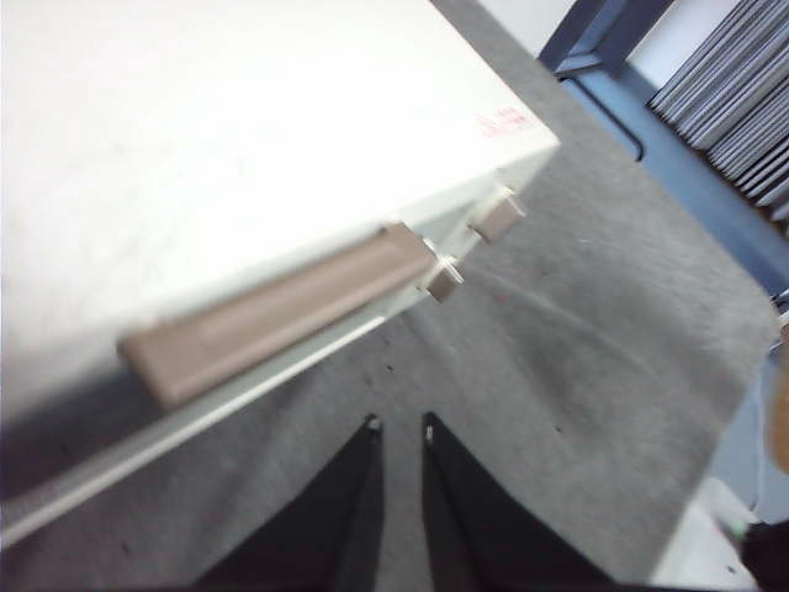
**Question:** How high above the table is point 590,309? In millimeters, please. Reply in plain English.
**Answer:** It's 0 mm up.

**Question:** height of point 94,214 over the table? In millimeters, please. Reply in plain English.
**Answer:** It's 199 mm up.

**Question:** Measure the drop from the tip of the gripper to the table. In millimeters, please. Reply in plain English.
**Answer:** I'd estimate 250 mm.

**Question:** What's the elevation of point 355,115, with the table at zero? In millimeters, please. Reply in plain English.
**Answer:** Its height is 201 mm.

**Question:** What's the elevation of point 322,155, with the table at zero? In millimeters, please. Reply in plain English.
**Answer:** It's 200 mm up.

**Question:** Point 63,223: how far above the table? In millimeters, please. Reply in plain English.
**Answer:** It's 199 mm up.

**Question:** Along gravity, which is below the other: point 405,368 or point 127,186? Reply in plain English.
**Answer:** Point 405,368 is lower.

